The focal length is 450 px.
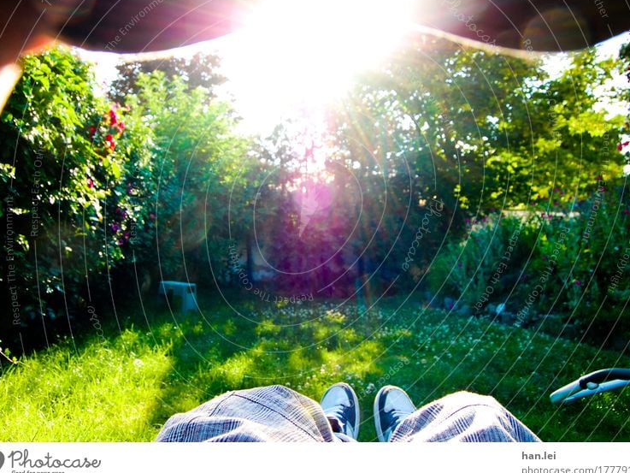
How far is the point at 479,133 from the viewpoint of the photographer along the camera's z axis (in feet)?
9.31

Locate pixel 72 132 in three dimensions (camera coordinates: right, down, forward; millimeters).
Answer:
(-902, -387, 1659)

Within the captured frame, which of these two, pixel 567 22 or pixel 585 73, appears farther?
pixel 585 73

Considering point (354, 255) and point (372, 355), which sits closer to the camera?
point (372, 355)

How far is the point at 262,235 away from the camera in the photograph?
11.0 ft

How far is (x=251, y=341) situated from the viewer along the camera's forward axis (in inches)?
81.4

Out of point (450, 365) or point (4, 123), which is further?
point (450, 365)

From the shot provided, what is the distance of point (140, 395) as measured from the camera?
149 cm

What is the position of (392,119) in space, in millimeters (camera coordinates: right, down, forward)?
(548, -826, 3188)

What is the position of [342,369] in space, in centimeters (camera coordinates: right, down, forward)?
(12, 58, 197)

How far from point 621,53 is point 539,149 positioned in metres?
1.02

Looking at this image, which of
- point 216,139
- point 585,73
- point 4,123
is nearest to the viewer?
point 4,123

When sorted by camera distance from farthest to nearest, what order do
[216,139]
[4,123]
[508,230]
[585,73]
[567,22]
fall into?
[508,230], [216,139], [585,73], [4,123], [567,22]

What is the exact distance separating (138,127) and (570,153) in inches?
102

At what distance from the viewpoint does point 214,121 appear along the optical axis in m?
2.44

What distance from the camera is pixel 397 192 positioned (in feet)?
12.1

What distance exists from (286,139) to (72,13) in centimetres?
195

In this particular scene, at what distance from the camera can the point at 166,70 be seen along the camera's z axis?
2369mm

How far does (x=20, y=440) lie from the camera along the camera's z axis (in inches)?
44.8

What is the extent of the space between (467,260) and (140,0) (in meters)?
3.35

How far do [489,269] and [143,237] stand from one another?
2678 mm

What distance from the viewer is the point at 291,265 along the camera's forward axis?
3.40 m

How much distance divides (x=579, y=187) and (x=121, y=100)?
2804mm
